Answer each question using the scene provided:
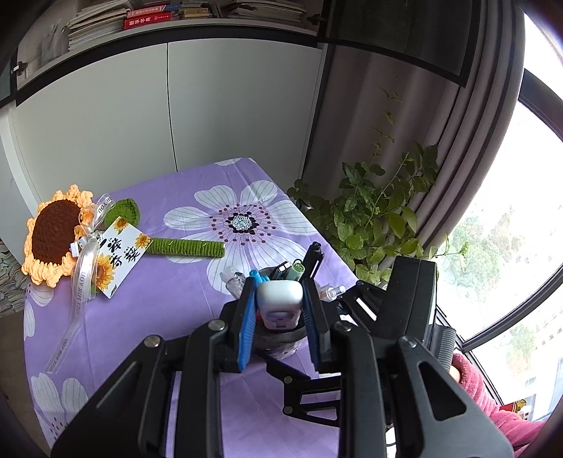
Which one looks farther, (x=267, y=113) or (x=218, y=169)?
(x=267, y=113)

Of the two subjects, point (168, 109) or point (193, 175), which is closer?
point (193, 175)

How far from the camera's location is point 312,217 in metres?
0.67

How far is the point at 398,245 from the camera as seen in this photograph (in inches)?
24.19

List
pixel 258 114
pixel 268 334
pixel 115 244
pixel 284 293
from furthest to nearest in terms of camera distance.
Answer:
pixel 258 114
pixel 115 244
pixel 268 334
pixel 284 293

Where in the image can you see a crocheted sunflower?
(53, 232)

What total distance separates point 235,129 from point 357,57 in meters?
0.51

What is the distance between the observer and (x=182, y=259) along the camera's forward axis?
289 mm

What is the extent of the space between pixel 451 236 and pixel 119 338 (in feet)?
2.82

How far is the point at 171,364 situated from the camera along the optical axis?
0.06 meters

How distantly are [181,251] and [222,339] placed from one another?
0.774ft

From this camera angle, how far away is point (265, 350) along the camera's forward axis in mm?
170

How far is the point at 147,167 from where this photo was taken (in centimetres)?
55.7

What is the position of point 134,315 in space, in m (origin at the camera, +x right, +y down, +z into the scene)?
(-0.192, 0.110, 0.215)

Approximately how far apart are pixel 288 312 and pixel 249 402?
0.16 m

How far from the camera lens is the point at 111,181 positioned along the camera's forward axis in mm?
502

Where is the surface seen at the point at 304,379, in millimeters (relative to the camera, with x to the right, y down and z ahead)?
(17, 120, 143)

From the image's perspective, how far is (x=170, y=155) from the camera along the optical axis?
22.90 inches
